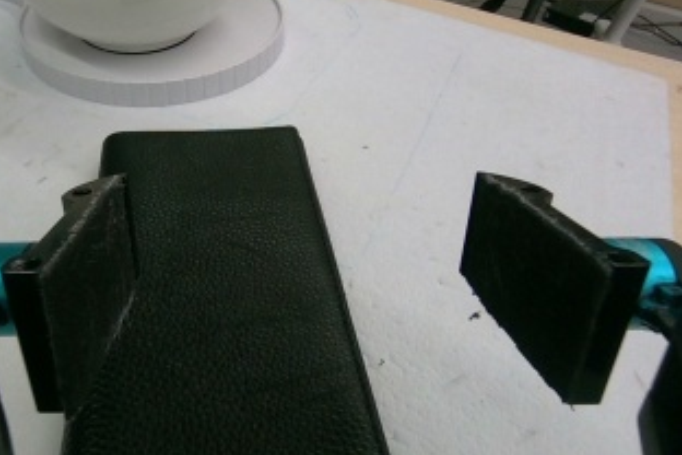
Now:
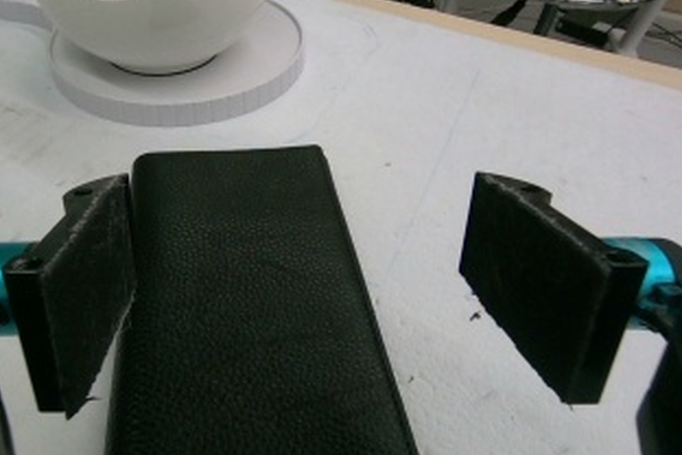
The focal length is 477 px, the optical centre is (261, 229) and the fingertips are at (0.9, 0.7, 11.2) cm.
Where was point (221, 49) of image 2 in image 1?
[198, 27]
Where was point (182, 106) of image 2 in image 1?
[156, 85]
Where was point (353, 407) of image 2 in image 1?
[319, 391]
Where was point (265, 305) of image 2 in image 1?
[233, 287]
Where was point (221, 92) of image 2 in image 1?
[197, 72]
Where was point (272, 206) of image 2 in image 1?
[244, 187]
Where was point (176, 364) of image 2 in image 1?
[139, 347]
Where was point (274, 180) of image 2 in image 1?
[247, 161]
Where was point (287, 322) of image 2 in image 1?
[255, 305]
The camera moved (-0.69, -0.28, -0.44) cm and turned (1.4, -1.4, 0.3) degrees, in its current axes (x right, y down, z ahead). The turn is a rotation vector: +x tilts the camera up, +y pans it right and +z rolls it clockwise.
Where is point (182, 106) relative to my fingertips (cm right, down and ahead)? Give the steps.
Match in image 1: (156, 85)
Lens distortion: small
Without the rotation = (156, 85) rotated by (-1.4, 1.4, -0.3) degrees = (168, 99)
Disparity in x = 168 - 182 = -14 px
Pixels from centre = 168 - 261 = -93 px
Depth = (focal length × move right - pixels from centre × move ahead) / disparity = (477 × (-0.69) - (-93) × (-0.44)) / (-14) = (-329.13 - 40.92) / (-14) = -370.05 / (-14) = 26.4 cm
Right of the camera = (x - centre x) × depth / focal length = (182 - 261) × 26.4 / 477 = -4.4 cm
Down from the camera = (y - centre y) × depth / focal length = (106 - 229) × 26.4 / 477 = -6.8 cm
Offset = (right, down, depth) - fingertips = (-4.4, -6.8, 26.4) - (0.9, 0.7, 11.2) = (-5.3, -7.5, 15.2) cm
Is that point where the fingertips would close? no
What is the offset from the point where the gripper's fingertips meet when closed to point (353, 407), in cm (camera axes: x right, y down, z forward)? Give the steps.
Match in image 1: (319, 391)
Lens distortion: small
Without the rotation = (319, 391) rotated by (-1.4, 1.4, -0.3) degrees = (332, 404)
Disparity in x = 332 - 353 = -21 px
Pixels from centre = 332 - 261 = 71 px
Depth = (focal length × move right - pixels from centre × move ahead) / disparity = (477 × (-0.69) - 71 × (-0.44)) / (-21) = (-329.13 - (-31.24)) / (-21) = -297.89 / (-21) = 14.2 cm
Right of the camera = (x - centre x) × depth / focal length = (353 - 261) × 14.2 / 477 = 2.7 cm
Down from the camera = (y - centre y) × depth / focal length = (407 - 229) × 14.2 / 477 = 5.3 cm
Offset = (right, down, depth) - fingertips = (2.7, 5.3, 14.2) - (0.9, 0.7, 11.2) = (1.8, 4.6, 3.0) cm
Is that point where the fingertips would close? no
